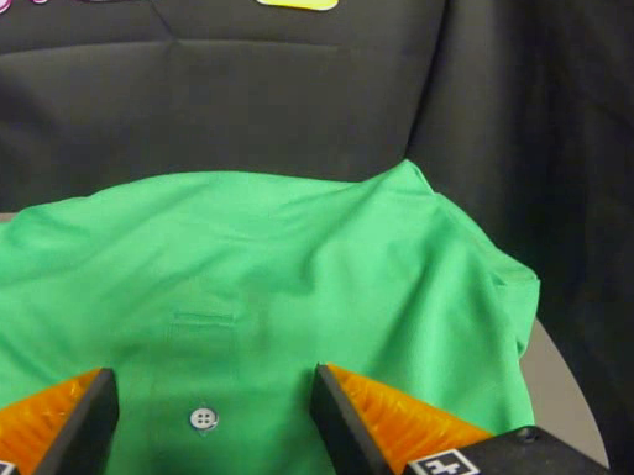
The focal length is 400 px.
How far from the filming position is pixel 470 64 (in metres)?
0.664

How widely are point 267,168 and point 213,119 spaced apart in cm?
15.7

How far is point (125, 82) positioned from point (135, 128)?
0.096m

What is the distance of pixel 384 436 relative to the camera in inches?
4.07

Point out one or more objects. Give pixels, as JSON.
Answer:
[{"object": "grey table", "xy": [562, 386]}, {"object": "green shirt", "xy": [209, 305]}]

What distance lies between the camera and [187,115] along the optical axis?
24.47 inches

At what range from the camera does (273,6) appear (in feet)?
1.812

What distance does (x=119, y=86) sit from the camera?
538 millimetres

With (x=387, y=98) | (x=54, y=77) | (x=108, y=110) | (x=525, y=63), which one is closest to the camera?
(x=54, y=77)

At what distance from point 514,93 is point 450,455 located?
0.744 meters

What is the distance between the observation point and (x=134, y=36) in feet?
1.624

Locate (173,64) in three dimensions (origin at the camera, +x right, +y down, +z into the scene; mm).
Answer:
(-214, -315, 554)

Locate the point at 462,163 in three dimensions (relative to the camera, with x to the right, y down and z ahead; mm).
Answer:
(294, -158, 754)

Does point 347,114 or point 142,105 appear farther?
point 347,114

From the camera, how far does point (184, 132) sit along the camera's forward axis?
641 millimetres

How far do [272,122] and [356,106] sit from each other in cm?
16.5

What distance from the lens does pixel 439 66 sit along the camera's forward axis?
2.294ft

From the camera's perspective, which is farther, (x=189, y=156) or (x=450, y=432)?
(x=189, y=156)
